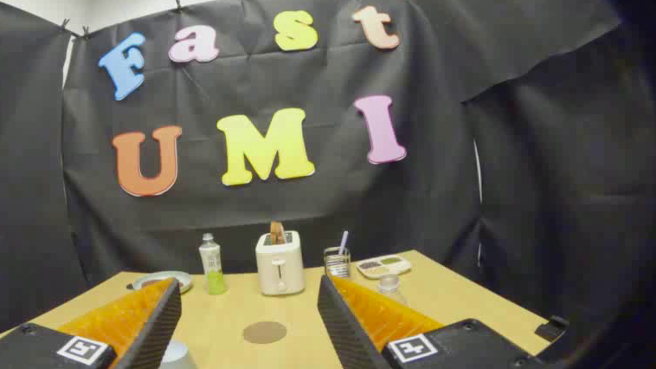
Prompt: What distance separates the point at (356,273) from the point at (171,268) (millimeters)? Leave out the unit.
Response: 684

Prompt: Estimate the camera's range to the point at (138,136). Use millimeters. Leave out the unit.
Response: 904

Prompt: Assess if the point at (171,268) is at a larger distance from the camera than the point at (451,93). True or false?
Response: false

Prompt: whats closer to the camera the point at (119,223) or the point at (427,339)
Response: point at (427,339)

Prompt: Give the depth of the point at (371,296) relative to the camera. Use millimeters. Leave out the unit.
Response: 125

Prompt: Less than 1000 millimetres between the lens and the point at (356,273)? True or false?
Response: true

